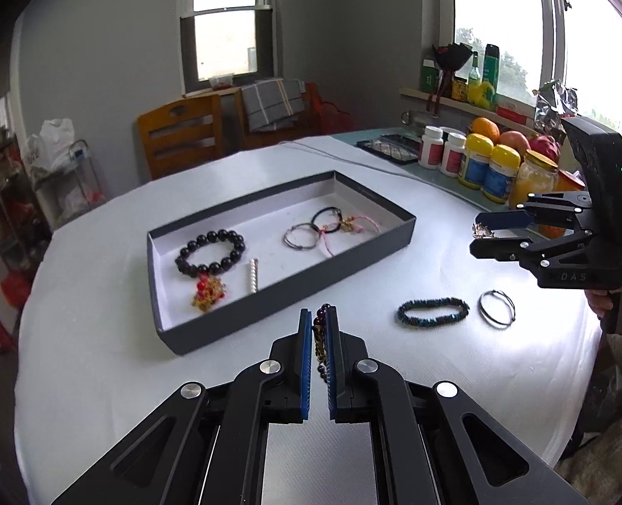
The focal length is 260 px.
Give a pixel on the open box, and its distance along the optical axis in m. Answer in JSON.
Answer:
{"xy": [290, 278], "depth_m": 0.219}

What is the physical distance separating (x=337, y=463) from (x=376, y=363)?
0.124 meters

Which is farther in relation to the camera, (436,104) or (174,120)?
(174,120)

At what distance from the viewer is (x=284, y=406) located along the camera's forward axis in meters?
0.066

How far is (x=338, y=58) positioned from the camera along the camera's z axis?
1.125m

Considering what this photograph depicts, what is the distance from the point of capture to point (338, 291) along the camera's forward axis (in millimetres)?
258

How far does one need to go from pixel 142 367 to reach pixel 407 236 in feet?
1.062

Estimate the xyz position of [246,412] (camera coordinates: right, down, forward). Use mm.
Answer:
(-18, 43, 58)

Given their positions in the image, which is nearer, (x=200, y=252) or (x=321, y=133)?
(x=200, y=252)

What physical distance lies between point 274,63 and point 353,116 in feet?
1.814

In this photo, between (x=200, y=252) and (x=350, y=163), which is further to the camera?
(x=350, y=163)

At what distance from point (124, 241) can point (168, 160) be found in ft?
2.955

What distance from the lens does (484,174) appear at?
41.0 centimetres

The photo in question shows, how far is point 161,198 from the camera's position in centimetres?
44.4

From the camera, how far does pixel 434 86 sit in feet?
2.657

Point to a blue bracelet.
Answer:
[432,312]

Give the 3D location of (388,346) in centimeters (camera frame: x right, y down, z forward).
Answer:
(6.7, 8.3, 20.7)

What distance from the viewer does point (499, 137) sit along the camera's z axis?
454 millimetres

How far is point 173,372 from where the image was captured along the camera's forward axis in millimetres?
188
